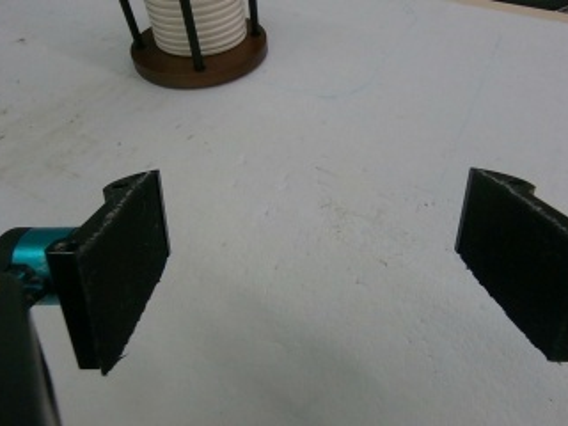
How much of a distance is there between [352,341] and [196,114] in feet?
0.579

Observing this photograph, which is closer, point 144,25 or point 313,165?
point 313,165

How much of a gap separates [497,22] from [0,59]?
16.47 inches

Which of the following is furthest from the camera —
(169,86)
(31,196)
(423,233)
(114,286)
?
(169,86)

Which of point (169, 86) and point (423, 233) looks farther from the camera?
point (169, 86)

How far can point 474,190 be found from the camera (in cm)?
10.1

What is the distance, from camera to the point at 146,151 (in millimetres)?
232

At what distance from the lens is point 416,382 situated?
143mm

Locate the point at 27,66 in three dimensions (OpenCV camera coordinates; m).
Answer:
(-0.205, -0.117, 0.305)

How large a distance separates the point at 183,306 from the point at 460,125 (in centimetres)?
19.4

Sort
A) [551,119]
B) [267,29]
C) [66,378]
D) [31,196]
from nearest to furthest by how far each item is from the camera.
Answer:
[66,378] → [31,196] → [551,119] → [267,29]

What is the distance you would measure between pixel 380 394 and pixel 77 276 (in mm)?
116

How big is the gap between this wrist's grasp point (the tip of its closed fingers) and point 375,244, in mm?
80

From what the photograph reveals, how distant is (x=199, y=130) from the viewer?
0.244 m

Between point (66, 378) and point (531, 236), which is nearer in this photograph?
point (531, 236)

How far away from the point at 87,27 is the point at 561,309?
0.405 meters

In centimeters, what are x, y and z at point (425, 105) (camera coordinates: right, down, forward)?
(9.3, -7.1, 25.3)

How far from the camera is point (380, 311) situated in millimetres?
162

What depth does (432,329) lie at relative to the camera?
6.15 inches

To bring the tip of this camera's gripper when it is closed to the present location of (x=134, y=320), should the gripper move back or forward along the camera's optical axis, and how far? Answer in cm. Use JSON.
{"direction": "back", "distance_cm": 2.6}

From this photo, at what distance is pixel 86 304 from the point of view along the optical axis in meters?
0.070

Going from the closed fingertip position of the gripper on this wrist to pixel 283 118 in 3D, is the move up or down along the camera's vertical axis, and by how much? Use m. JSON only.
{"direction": "up", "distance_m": 0.068}

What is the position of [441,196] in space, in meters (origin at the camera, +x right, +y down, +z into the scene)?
(0.082, -0.009, 0.202)

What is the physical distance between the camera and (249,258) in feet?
0.594

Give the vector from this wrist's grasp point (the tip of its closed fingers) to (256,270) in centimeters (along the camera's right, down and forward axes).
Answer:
(-2.1, 2.0, 6.4)

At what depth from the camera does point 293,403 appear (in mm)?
140

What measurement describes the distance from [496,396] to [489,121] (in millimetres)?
168
